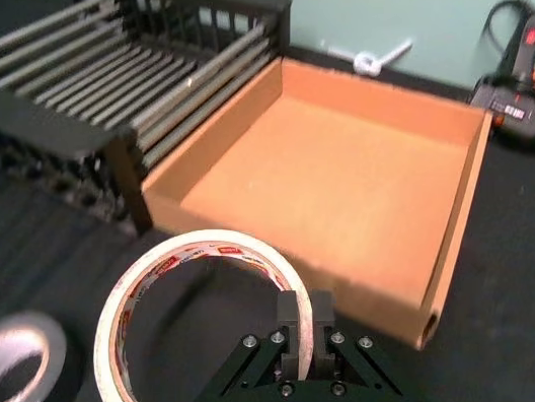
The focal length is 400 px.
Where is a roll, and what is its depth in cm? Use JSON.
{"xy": [194, 245], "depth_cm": 19.3}
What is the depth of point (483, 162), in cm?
33.7
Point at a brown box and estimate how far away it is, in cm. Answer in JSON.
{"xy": [350, 171], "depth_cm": 32.9}
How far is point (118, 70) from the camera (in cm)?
43.1
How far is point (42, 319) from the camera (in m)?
0.214
